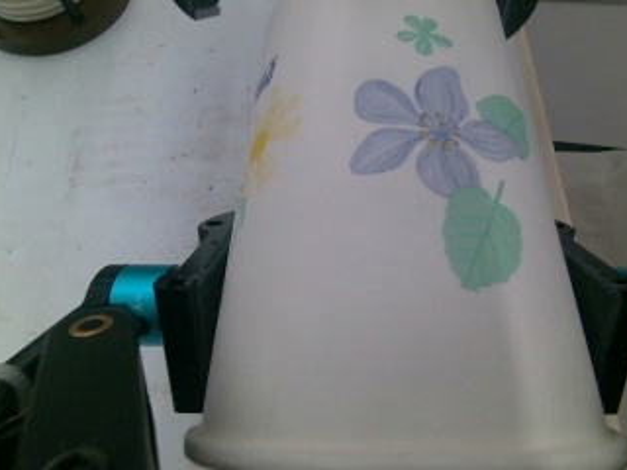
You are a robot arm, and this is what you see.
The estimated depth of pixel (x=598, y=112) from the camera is 94.5 centimeters.
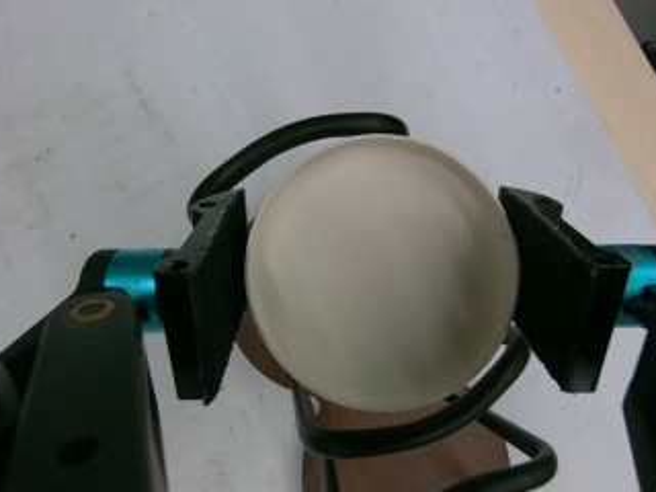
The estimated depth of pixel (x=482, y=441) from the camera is 23.0 centimeters.
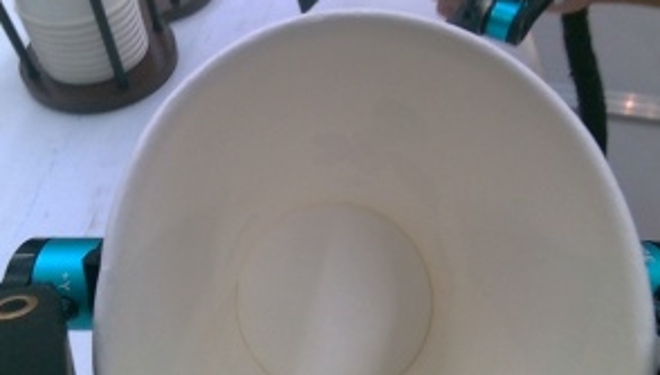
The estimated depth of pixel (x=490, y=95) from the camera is 8.0 centimeters.
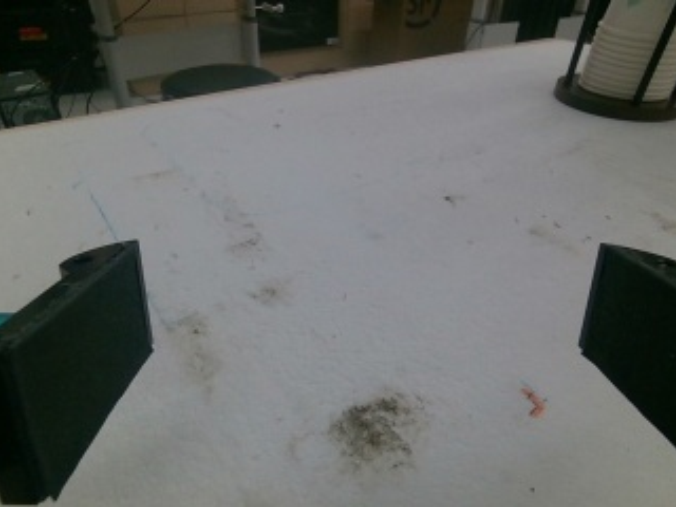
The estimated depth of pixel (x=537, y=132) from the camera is 35.9 centimeters.
